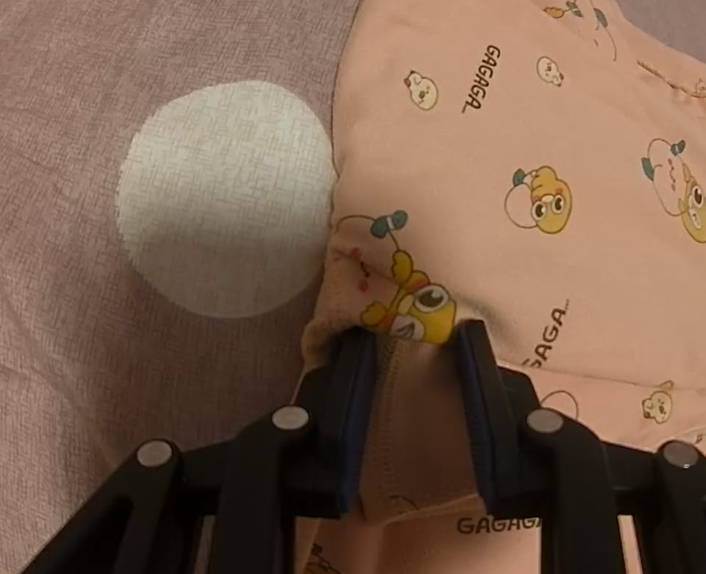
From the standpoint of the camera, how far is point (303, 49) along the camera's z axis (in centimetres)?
13.7

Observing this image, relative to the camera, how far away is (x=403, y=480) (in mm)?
112

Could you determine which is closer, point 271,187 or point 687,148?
point 271,187

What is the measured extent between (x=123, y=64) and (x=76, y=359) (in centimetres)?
9.3

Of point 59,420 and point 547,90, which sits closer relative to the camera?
point 59,420

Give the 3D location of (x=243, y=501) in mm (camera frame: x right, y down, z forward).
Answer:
(-18, 35, 66)

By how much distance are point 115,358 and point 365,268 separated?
73mm

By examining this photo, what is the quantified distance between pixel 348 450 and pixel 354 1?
15.1 cm

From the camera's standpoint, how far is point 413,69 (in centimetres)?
13.7

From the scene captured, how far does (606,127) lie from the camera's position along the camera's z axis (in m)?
0.152

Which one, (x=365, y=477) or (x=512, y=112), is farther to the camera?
(x=512, y=112)

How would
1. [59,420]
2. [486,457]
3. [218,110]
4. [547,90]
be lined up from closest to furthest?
[486,457], [59,420], [218,110], [547,90]

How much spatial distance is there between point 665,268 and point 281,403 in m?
0.144

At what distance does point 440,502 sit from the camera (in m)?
0.112

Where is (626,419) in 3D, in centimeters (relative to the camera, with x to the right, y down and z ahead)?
(9.3, 5.0, 13.3)

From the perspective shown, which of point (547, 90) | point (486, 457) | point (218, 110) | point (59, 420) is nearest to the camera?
point (486, 457)

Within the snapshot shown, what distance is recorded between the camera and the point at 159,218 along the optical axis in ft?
0.391

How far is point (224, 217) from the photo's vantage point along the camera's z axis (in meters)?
0.123

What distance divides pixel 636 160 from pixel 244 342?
16.0 centimetres

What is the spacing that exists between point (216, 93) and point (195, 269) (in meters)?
0.056

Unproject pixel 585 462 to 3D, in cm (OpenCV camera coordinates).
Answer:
(3.8, 3.2, 6.6)

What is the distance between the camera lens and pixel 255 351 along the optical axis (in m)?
0.118

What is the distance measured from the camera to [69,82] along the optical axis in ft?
0.389
